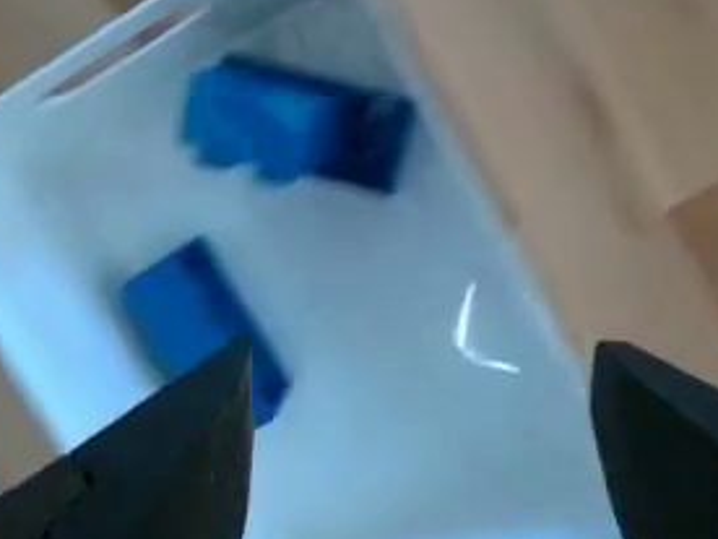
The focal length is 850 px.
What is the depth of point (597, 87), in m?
0.28
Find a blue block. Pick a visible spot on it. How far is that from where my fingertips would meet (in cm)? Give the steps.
Where the fingertips would meet: pixel (428, 378), depth ≈ 10.9 cm
Blue block: pixel (183, 305), depth ≈ 27.5 cm
Forward = object depth - fingertip depth = 27.5 - 10.9 = 16.6 cm
Right of the fingertips ≈ -6.4 cm
Down from the fingertips ≈ 0.5 cm
Total distance = sqrt(forward^2 + right^2 + down^2) = sqrt(16.6^2 + (-6.4)^2 + 0.5^2) = 17.8 cm
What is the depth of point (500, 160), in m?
0.29
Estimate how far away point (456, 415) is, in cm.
30.4
